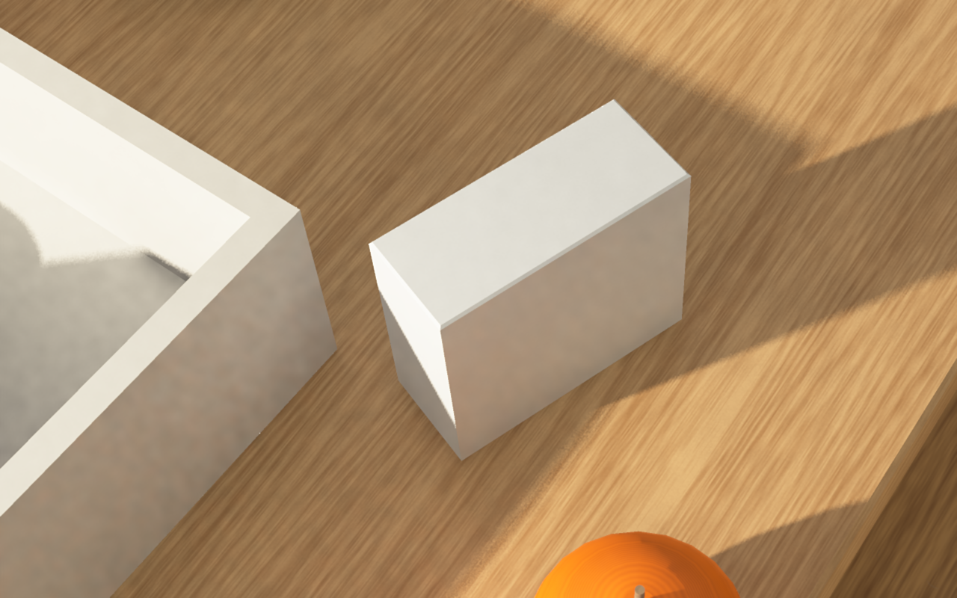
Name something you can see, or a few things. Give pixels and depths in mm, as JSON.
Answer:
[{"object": "box", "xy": [535, 276], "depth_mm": 445}]

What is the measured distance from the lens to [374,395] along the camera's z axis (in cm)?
51.2

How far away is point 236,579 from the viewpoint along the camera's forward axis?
1.579 ft

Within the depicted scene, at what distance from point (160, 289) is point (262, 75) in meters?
0.10

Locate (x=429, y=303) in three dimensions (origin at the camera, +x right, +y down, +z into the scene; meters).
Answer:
(-0.013, 0.001, 0.438)

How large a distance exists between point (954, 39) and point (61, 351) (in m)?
0.33

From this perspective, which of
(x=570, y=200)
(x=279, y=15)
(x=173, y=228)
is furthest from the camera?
(x=279, y=15)

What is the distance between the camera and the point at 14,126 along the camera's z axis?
53.5 cm

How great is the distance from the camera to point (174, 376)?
44.9 cm

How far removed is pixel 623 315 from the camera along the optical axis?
49.3 cm

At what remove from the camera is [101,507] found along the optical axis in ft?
1.48

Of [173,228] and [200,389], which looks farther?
[173,228]

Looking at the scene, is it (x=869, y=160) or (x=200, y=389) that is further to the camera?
(x=869, y=160)

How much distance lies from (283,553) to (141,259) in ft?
0.39

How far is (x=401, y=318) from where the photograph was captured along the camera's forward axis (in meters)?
0.47

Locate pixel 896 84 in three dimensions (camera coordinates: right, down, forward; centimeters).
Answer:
(14.5, -7.5, 56.7)

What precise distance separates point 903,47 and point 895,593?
852 mm

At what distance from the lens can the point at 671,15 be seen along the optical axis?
592mm
